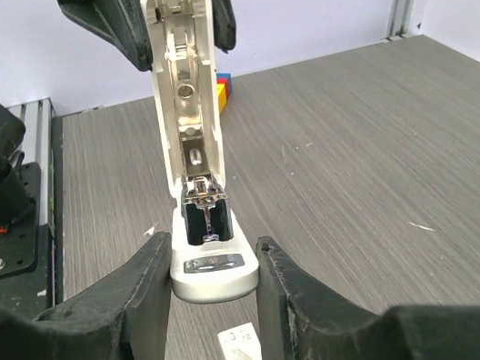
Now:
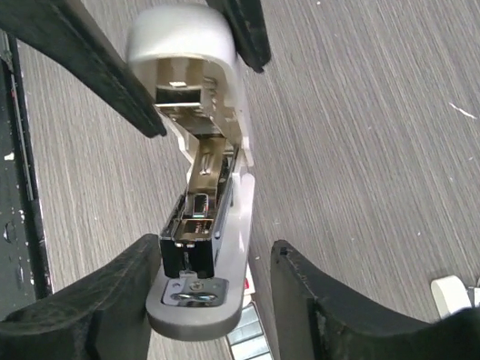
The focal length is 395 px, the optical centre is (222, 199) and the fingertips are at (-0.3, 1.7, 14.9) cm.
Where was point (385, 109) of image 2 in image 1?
[359, 231]
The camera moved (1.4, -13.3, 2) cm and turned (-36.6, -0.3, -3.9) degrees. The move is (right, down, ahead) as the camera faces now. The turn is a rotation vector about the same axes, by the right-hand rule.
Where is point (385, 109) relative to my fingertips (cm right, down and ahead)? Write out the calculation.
Same point in image 1: (359, 231)
Lens distortion: small
Without the rotation = (359, 231) rotated by (36.6, 0.3, 3.9) degrees = (391, -35)
Shift in y = -35 - 109 = -144 px
Pixels from centre = -35 - 199 = -234 px
Depth = (focal length * move down - pixels from centre * move ahead) / shift = (395 * (-13.3) - (-234) * 2) / (-144) = (-5253.5 - (-468)) / (-144) = -4785.5 / (-144) = 33.2 cm
Right of the camera = (x - centre x) * depth / focal length = (385 - 222) * 33.2 / 395 = 13.7 cm
Down from the camera = (y - centre y) * depth / focal length = (109 - 199) * 33.2 / 395 = -7.6 cm
From the fingertips = (right, down, depth) - fingertips = (13.7, -7.6, 33.2) - (-0.3, 1.7, 14.9) = (14.0, -9.3, 18.3) cm
If I closed now, would that point be between the fingertips? no
